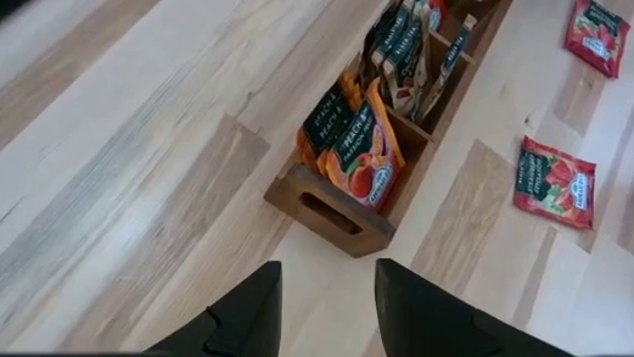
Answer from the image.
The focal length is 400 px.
**Question:** How far must you still advance to be level with the red sachet at column 556, row 177?
**Answer:** About 22.6cm along the axis.

**Question:** Left or right: where is the red sachet at column 556, row 177 relative to the jaws?
**Answer:** Looks like right.

**Question:** how far is the wooden tray at column 359, row 229 in front of gripper along the direction its pointing
**Answer:** Roughly 12.3cm ahead of the tips.

**Question:** Sideways move to line up with the wooden tray at column 359, row 229, please.
**Answer:** Just about 2.8cm to the right.

